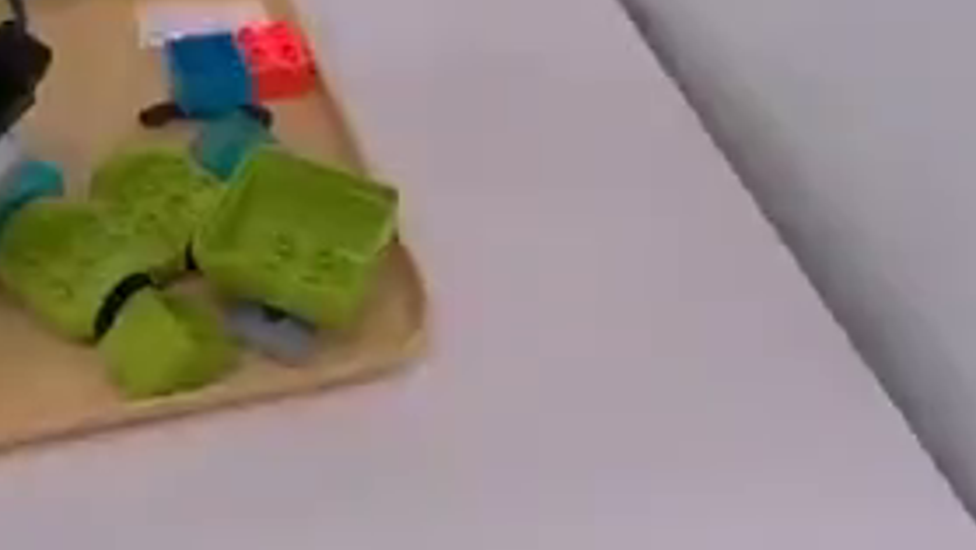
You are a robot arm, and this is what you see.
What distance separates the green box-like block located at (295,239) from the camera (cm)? Somewhere near 53.5 centimeters.
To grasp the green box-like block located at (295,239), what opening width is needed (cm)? About 6.5 centimeters.
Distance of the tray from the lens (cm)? That's 51.4 centimeters.
